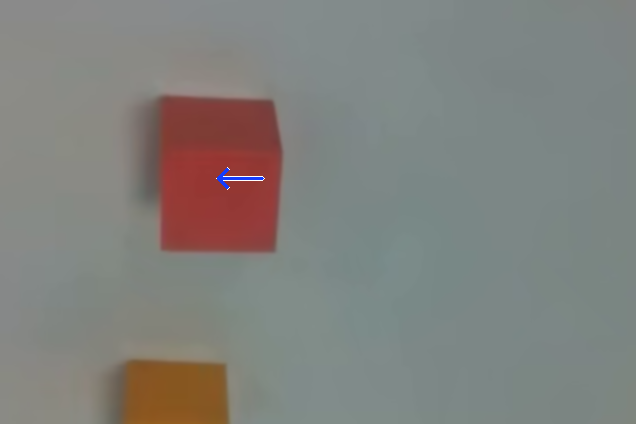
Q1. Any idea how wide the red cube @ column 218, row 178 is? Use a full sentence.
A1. The red cube @ column 218, row 178 is roughly 4.1 cm across.

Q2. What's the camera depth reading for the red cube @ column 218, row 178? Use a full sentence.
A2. The z-distance from the camera to the red cube @ column 218, row 178 is 36.6 cm.

